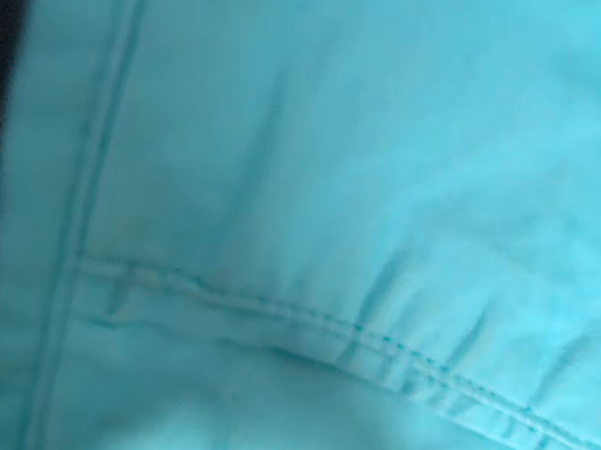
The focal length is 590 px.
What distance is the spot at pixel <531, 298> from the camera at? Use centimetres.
9.8
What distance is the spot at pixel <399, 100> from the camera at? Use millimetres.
77
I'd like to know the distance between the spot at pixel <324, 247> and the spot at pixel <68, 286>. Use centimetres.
3.3
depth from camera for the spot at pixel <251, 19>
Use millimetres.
67
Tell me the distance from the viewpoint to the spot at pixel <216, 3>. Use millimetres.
65
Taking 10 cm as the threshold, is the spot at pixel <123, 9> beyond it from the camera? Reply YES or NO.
NO.
